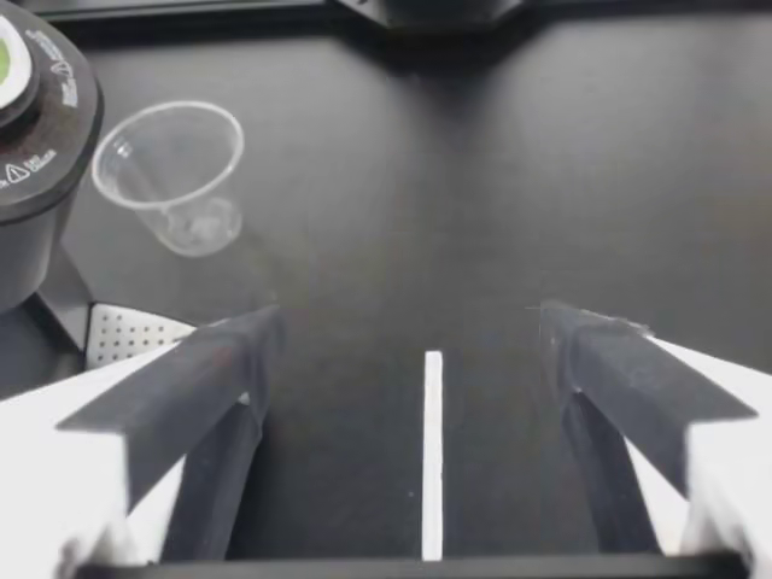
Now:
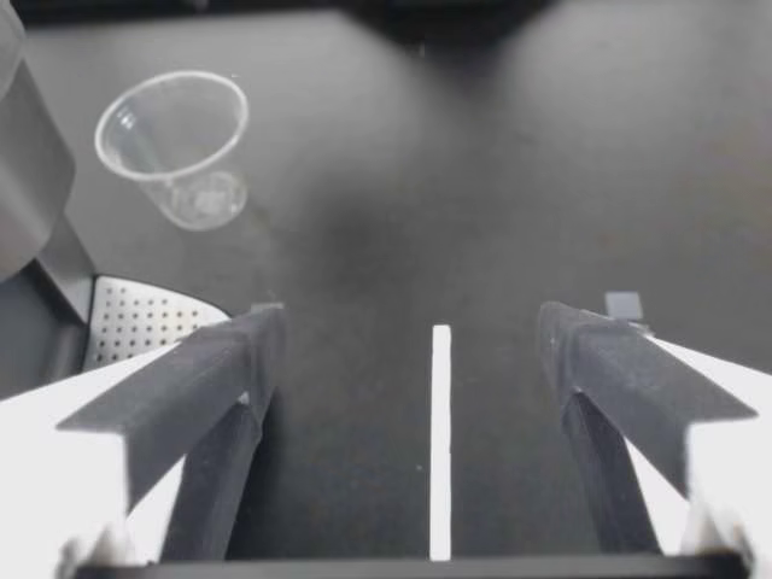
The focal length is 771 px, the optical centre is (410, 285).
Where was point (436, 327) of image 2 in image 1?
[428, 352]
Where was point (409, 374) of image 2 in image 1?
[402, 397]
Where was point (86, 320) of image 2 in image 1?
[82, 348]
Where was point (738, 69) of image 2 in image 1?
[725, 91]
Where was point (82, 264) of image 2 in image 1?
[79, 293]
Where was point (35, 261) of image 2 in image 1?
[35, 293]
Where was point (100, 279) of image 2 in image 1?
[97, 307]
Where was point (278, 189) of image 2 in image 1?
[272, 216]
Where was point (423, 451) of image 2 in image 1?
[416, 473]
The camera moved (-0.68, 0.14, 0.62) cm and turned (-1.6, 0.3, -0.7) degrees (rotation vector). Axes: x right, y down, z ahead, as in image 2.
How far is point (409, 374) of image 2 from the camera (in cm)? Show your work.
Match in image 1: (402, 397)
Lens distortion: small
With the camera's turn undone = (402, 397) rotated by (1.6, -0.3, 0.7) degrees = (397, 375)
Parallax in x = 397 - 409 = -12 px
Pixels from centre = 397 - 410 = -13 px
Depth = (focal length × move right - pixels from centre × move ahead) / parallax = (771 × (-0.68) - (-13) × 0.62) / (-12) = (-524.28 - (-8.06)) / (-12) = -516.22 / (-12) = 43.0 cm
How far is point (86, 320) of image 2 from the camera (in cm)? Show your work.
Match in image 1: (82, 348)
Lens distortion: small
With the camera's turn undone = (82, 348) rotated by (1.6, -0.3, 0.7) degrees = (77, 322)
Parallax in x = 77 - 86 = -9 px, too small to triangulate
Estimated depth ≈ 43.3 cm
